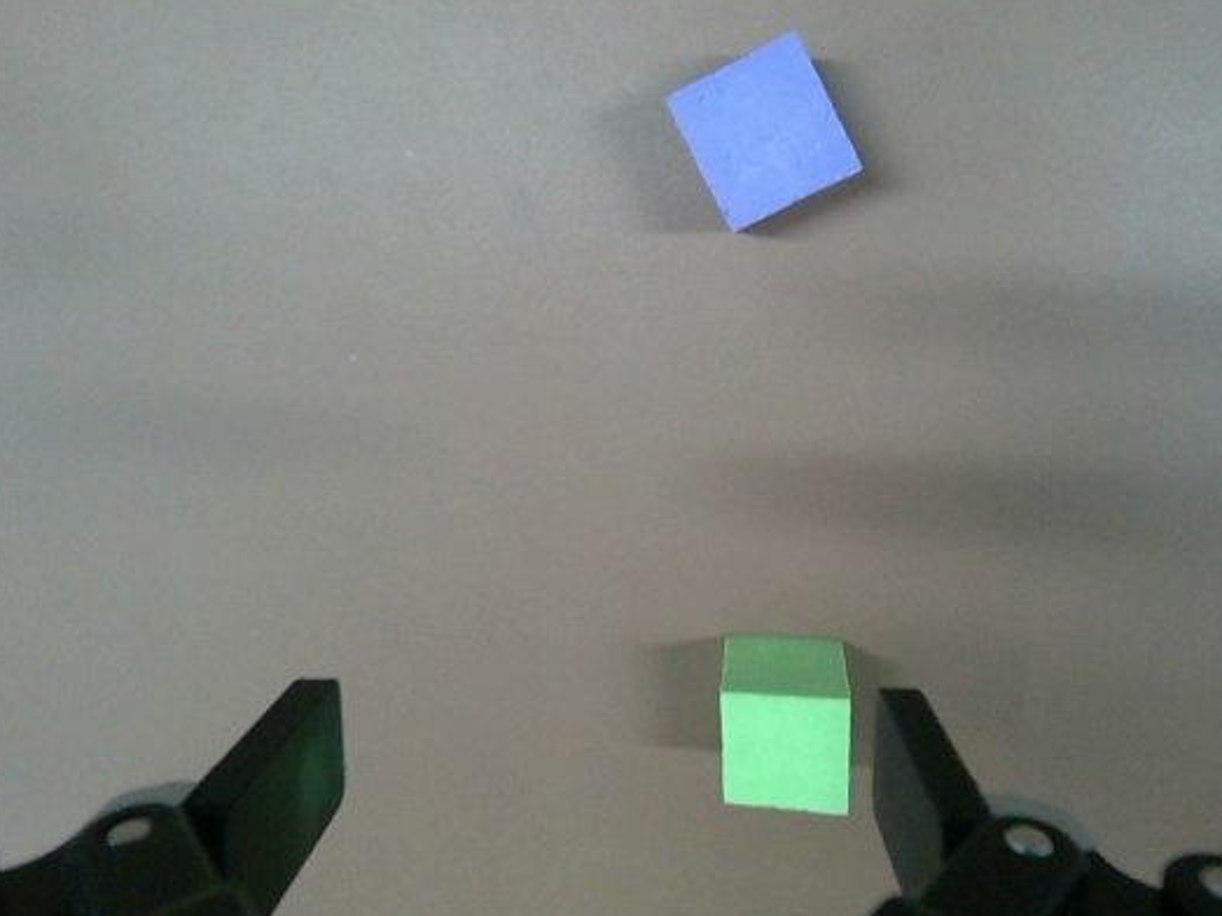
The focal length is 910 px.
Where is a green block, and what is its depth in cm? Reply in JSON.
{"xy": [783, 725], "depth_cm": 42.1}
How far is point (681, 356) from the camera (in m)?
0.451
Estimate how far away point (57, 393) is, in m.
0.489
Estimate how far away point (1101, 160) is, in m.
0.414
